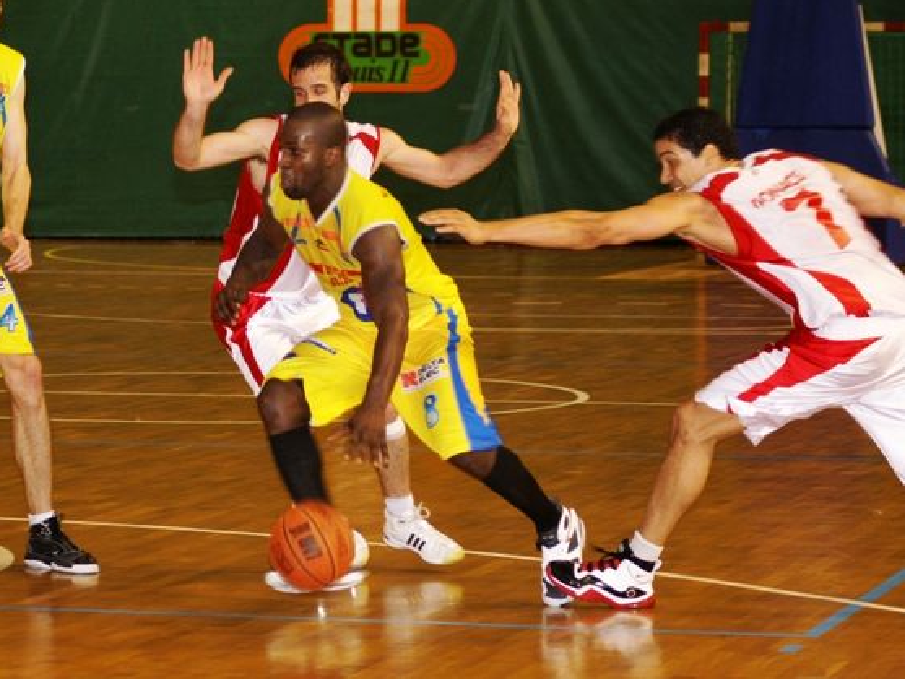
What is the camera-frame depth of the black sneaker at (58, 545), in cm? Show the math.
Opposite edges: (24, 562), (98, 563)
Actual size across the view: about 23.2 cm
Apparent size = sqrt((98 - 24)^2 + (563 - 562)^2) = 74 px
Focal length: about 4760 px
Distance from the camera = focal length * actual size / apparent size = 4760 * 23.2 / 74 = 1492.3 cm
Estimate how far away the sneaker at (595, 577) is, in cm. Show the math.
Opposite edges: (543, 570), (656, 575)
Actual size across the view: about 32.6 cm
Apparent size = sqrt((656 - 543)^2 + (575 - 570)^2) = 113 px
Distance from the camera = focal length * actual size / apparent size = 4760 * 32.6 / 113 = 1373.2 cm
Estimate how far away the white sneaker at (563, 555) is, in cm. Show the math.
Opposite edges: (569, 507), (551, 607)
Actual size across the view: about 29.6 cm
Apparent size = sqrt((569 - 551)^2 + (607 - 507)^2) = 102 px
Distance from the camera = focal length * actual size / apparent size = 4760 * 29.6 / 102 = 1381.3 cm
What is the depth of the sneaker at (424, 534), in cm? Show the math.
Opposite edges: (384, 516), (465, 551)
Actual size across the view: about 27.2 cm
Apparent size = sqrt((465 - 384)^2 + (551 - 516)^2) = 88 px
Distance from the camera = focal length * actual size / apparent size = 4760 * 27.2 / 88 = 1471.3 cm
